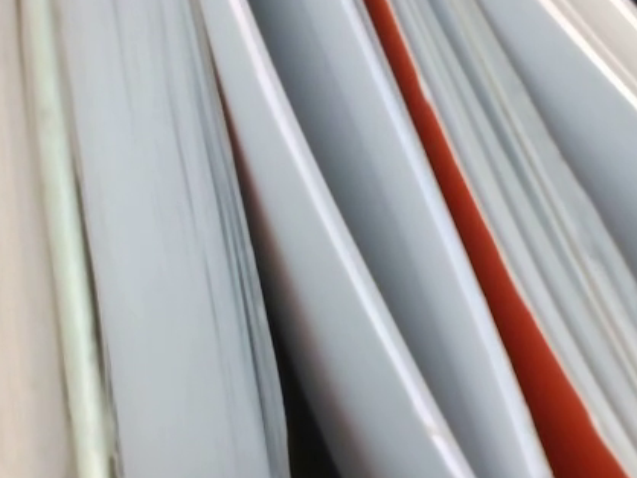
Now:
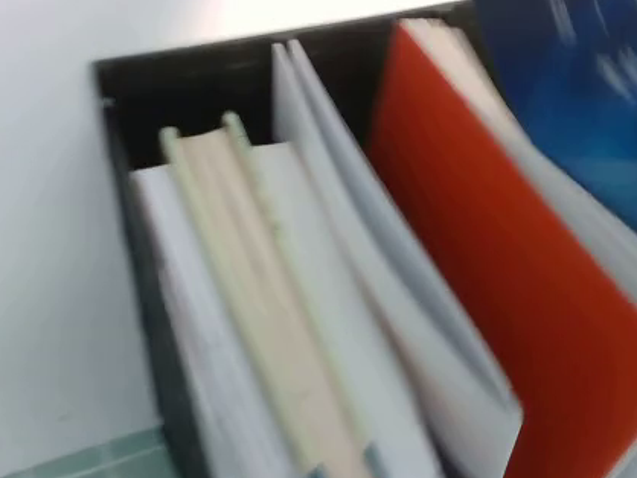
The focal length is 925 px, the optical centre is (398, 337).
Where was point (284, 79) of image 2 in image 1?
out of view
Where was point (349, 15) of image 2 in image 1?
out of view
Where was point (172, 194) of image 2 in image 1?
out of view
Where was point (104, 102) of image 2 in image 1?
out of view
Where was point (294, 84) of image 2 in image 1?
out of view
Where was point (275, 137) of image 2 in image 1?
out of view
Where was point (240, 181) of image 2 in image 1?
out of view
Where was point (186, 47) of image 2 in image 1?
out of view
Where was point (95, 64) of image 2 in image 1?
out of view
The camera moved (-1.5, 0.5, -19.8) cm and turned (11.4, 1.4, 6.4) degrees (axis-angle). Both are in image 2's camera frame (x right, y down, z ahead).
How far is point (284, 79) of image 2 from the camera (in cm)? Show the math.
In image 1: out of view, so can't triangulate
Depth by eye ~ 40.5 cm
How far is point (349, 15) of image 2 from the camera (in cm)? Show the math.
In image 1: out of view, so can't triangulate
Depth by eye ~ 43.2 cm
